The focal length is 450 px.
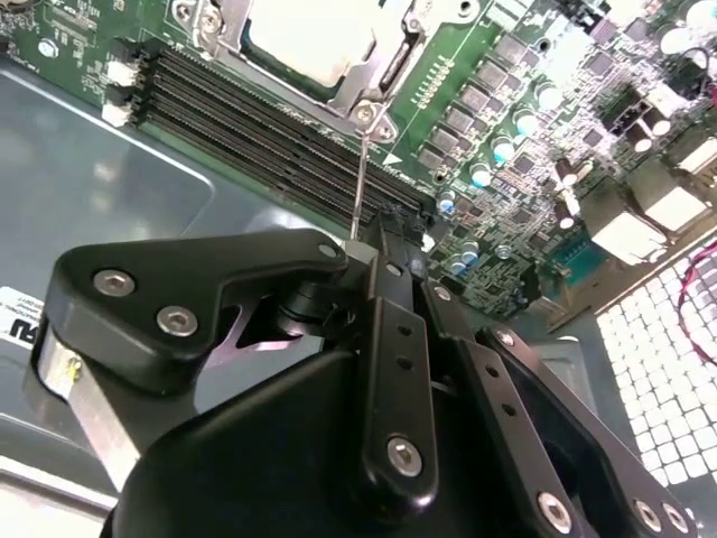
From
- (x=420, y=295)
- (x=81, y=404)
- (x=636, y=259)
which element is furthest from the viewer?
(x=636, y=259)

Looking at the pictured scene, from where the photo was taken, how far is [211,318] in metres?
0.074

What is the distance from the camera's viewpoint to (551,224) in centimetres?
21.0

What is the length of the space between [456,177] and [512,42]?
2.39 inches

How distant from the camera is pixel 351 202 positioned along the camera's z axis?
0.713 feet

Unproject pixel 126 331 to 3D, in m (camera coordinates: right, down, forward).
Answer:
(-0.034, 0.009, 0.065)

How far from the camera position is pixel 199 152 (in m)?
0.214

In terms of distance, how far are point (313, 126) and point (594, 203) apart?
12.7 centimetres

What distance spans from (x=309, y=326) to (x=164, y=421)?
48mm

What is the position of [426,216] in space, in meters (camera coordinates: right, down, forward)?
(0.032, -0.023, 0.202)

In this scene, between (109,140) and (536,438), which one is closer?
(536,438)

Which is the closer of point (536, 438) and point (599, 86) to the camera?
point (536, 438)

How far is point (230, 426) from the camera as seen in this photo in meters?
0.062

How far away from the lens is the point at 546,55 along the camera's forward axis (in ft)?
0.539

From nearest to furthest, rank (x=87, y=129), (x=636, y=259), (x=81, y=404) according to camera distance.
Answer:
(x=81, y=404), (x=636, y=259), (x=87, y=129)

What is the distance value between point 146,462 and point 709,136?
0.201 m

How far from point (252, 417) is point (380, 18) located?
14.8cm

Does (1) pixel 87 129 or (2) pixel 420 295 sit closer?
(2) pixel 420 295

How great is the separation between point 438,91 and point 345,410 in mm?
145

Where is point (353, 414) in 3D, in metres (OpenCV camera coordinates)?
(0.000, 0.023, 0.070)

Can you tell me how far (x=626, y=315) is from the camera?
0.588 feet

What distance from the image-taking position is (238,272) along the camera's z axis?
8.8 centimetres

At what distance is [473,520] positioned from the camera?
65 millimetres
